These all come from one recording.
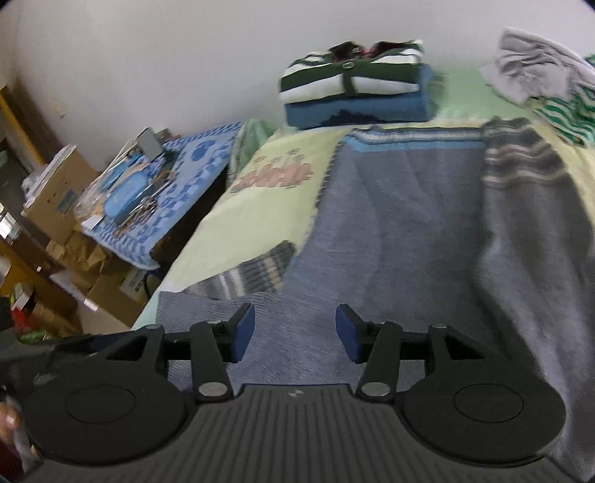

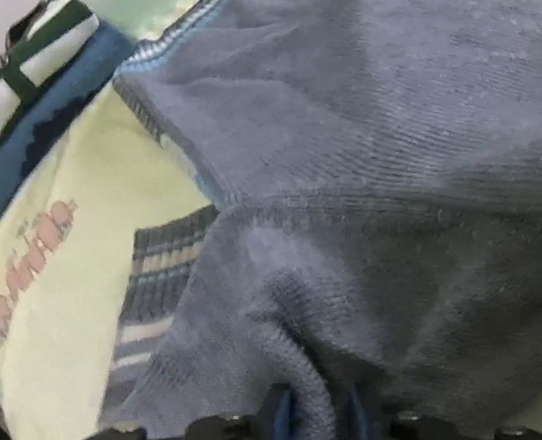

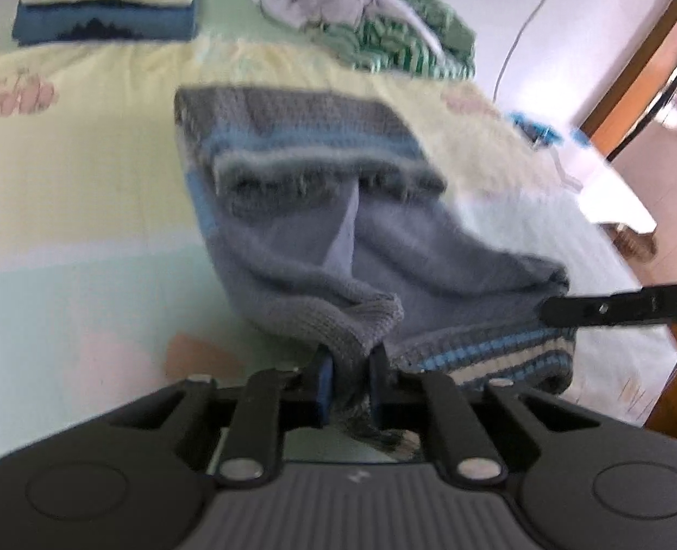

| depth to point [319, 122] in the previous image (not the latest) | 23.4 centimeters |
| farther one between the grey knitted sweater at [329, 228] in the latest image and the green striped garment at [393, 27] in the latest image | the green striped garment |
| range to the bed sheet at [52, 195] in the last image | 23.0 centimeters |
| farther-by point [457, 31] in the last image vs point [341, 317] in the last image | 44.6 centimeters |
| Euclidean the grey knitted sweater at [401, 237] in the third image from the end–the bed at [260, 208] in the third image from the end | 18.0 centimeters |
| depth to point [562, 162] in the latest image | 92.8 centimeters |
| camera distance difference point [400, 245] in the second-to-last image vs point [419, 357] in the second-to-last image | 2.6 centimeters |
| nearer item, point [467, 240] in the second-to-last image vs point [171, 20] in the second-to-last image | point [467, 240] in the second-to-last image |
